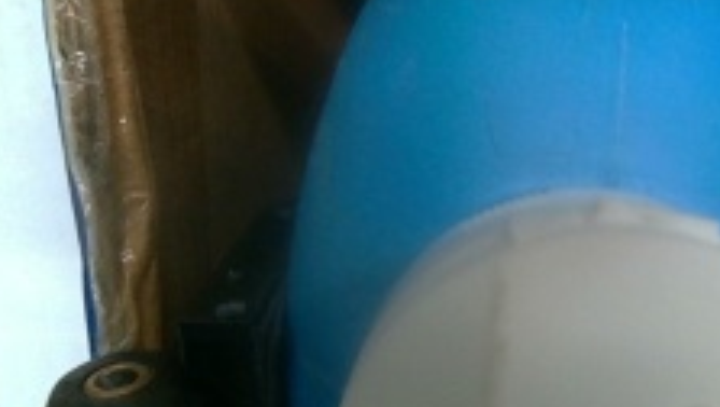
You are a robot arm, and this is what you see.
**Depth of the blue plastic bottle near x=579, y=101 from the viewer? Measure in cm. Just the number.**
6.1

**Depth reading at pixel x=485, y=111? Measure in cm. Just the number.**
6.3

**Between the white cap near x=611, y=405 and pixel x=447, y=56, how far is it? Measure in cm. Just the number.**
3.4

**Please determine how far apart the blue plastic bottle near x=579, y=101 and pixel x=30, y=137 are. Measure in cm. Just the number.**
24.0

**how far away is pixel x=30, y=137 from the camera in this shot
Measure in cm. Just the number.**
26.1

**From pixel x=156, y=211, how far is pixel x=611, y=146? Measure in cm. Just the number.**
4.9

